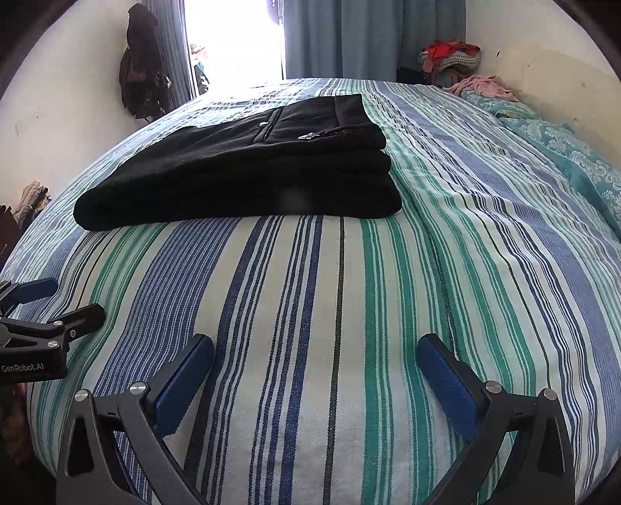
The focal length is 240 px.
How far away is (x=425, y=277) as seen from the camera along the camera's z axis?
0.121 m

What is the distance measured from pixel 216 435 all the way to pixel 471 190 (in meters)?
0.279

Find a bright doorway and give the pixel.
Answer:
(232, 43)

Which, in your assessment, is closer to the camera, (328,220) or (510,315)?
(510,315)

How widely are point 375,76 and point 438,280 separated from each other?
2204 mm

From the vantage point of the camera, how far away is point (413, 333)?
0.100 metres

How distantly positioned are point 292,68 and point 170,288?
2337mm

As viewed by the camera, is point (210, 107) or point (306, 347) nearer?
point (306, 347)

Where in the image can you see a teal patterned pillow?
(574, 155)

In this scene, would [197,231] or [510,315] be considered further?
[197,231]

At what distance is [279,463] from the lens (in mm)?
63

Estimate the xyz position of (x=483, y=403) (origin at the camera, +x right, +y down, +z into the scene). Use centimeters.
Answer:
(5.3, 4.3, 5.2)

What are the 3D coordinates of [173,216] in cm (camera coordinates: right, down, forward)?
(-11.1, -4.0, 16.2)

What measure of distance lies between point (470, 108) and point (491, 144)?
0.500m

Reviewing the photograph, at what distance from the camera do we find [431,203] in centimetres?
17.8

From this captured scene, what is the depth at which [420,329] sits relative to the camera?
10.1 cm

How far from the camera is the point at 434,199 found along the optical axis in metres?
0.183

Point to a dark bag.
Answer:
(141,78)

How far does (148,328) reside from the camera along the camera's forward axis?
103 mm

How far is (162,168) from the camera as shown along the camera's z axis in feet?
0.489
